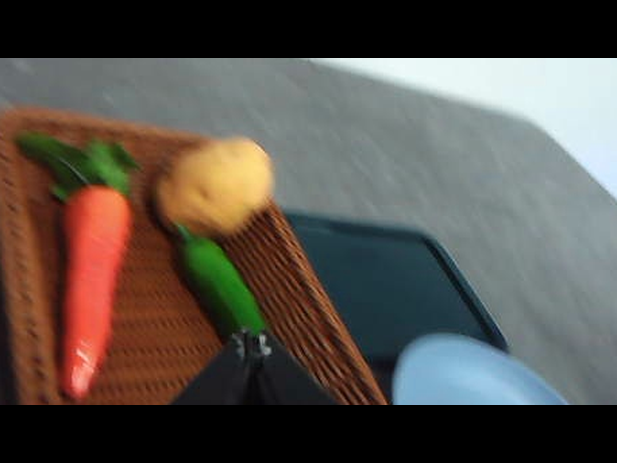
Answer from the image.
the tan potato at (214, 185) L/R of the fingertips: Left.
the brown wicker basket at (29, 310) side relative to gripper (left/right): Left.
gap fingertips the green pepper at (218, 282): 26.0 cm.
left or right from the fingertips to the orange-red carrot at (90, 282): Left.
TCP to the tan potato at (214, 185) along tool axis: 27.7 cm.
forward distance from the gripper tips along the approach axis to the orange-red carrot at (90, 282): 19.4 cm.
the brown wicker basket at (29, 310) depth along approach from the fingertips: 14.0 cm.
